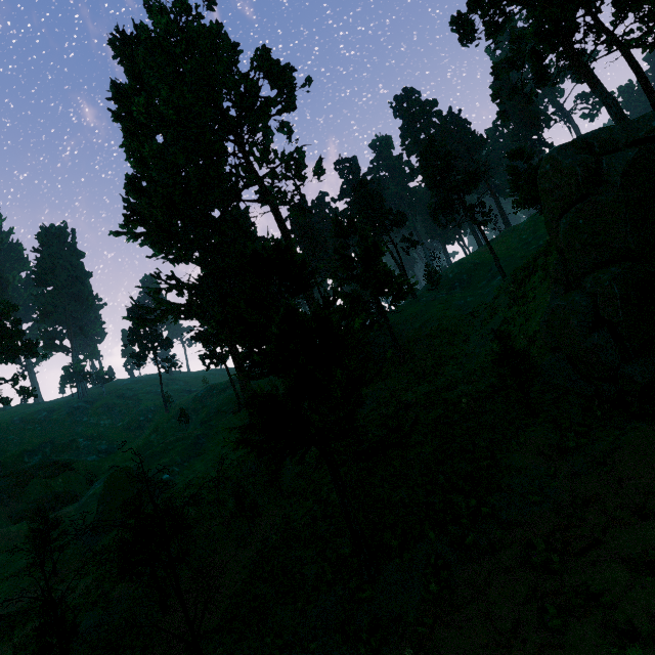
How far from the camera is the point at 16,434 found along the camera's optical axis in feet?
220

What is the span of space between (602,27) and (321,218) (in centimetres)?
5571

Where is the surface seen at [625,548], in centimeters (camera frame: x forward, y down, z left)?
(722, 486, -658)

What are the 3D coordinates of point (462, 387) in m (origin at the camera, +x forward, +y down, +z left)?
(20.05, 3.66, -8.24)

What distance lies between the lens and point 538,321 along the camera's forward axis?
18.5m

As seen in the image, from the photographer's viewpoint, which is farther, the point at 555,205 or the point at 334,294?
the point at 555,205

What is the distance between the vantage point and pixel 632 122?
14.7 meters

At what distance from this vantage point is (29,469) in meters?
48.7

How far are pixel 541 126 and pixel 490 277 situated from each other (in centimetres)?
4333

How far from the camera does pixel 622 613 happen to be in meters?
6.12

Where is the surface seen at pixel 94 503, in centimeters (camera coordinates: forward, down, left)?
(3800, 2037, 2702)

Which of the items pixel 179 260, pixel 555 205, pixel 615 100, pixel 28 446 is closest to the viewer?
pixel 555 205

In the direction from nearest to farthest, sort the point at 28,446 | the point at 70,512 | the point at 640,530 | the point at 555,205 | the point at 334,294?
the point at 640,530 → the point at 334,294 → the point at 555,205 → the point at 70,512 → the point at 28,446

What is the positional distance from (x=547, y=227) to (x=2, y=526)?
65039mm

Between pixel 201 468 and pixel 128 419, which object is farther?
pixel 128 419

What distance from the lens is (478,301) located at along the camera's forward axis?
37.1 metres

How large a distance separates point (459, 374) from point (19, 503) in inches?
2368

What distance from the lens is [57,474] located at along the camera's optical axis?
166 feet

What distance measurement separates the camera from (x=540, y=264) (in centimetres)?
2103

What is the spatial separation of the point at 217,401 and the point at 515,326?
190ft

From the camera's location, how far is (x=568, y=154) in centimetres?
1507

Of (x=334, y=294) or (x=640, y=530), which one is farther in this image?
(x=334, y=294)

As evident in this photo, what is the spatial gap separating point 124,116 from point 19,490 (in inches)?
2271
